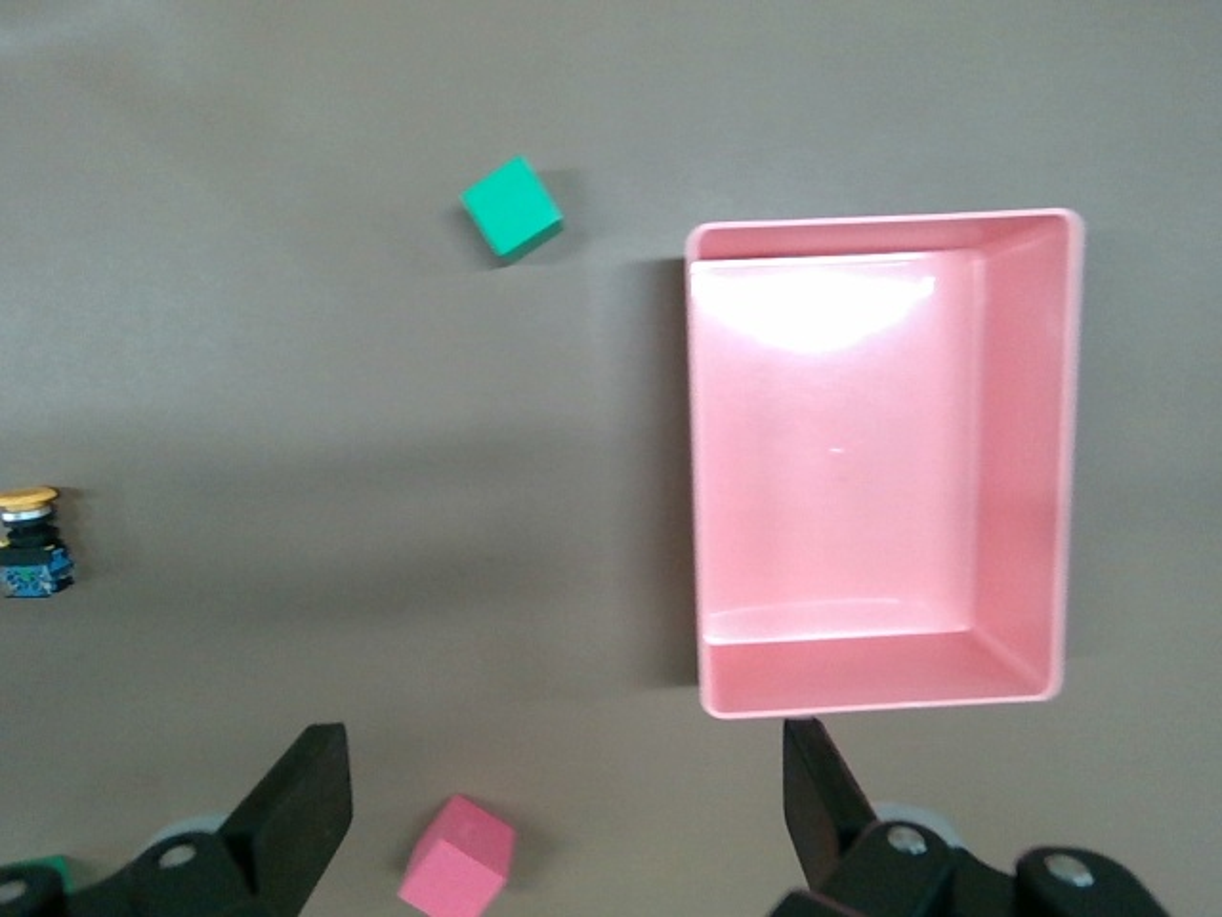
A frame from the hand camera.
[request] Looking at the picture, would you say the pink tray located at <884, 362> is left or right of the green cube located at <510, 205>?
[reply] Right
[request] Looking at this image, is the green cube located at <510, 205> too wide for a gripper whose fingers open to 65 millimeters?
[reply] No
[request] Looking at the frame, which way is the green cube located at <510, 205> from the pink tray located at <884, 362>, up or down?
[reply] Up
